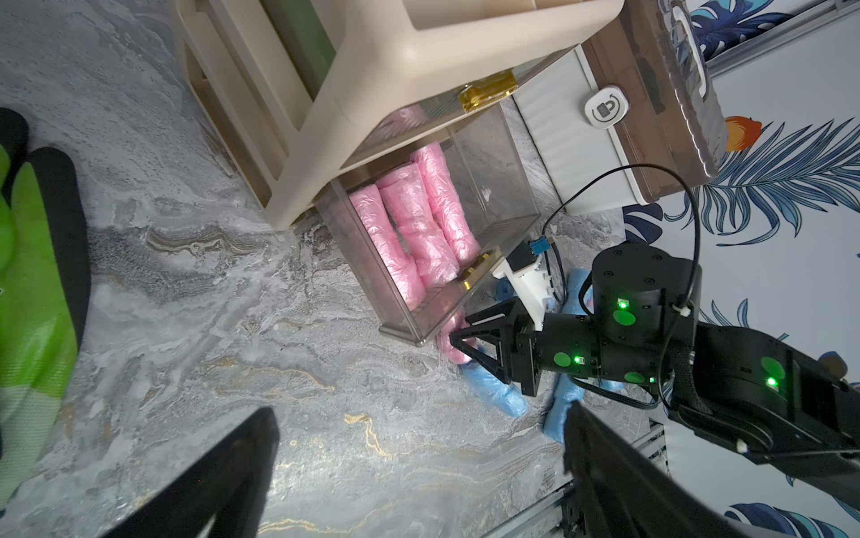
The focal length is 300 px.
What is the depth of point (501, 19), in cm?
12.0
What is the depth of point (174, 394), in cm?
24.2
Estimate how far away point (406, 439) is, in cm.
34.7
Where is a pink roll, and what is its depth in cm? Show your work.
Location: (365, 198)
Edges: (361, 189), (420, 301)
Span in pixels = sqrt((420 - 361)^2 + (301 - 189)^2) = 127 px
Real span ≈ 9.9 cm
Distance = focal length * real span / span in pixels = 300 * 9.9 / 127 = 23.4 cm
